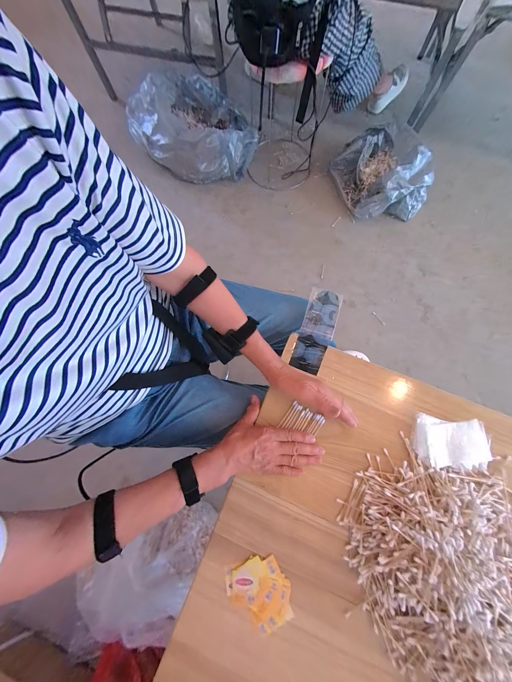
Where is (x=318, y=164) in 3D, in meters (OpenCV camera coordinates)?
(0.322, -0.915, 1.131)

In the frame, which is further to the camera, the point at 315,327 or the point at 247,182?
the point at 247,182

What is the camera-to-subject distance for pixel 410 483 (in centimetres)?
37.4

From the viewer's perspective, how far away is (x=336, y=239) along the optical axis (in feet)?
3.566

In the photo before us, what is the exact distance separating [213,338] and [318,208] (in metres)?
1.064

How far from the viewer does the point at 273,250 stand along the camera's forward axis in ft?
3.528

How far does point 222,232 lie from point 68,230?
1.058 metres

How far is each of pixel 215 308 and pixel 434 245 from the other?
1.269 metres

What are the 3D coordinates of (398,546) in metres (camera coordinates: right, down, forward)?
(0.214, 0.310, 0.329)

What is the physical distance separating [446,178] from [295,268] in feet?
3.161

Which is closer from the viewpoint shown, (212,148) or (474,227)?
(212,148)

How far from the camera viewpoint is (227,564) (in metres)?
0.364

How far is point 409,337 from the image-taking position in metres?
0.963

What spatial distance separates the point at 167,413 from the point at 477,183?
1.809 metres

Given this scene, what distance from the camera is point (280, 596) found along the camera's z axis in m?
0.348

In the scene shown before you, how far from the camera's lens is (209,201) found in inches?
44.68

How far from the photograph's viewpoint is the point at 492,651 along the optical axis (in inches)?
11.60

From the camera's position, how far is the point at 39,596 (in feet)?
2.552

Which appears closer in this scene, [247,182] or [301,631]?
[301,631]

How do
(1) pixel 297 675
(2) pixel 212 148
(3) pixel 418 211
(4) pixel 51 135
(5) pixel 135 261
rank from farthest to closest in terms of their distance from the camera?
(3) pixel 418 211
(2) pixel 212 148
(1) pixel 297 675
(5) pixel 135 261
(4) pixel 51 135

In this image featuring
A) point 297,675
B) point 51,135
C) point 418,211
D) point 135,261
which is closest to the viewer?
point 51,135

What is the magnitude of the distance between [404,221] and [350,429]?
115.5 centimetres

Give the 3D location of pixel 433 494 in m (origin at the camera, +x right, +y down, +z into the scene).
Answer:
(0.300, 0.261, 0.370)
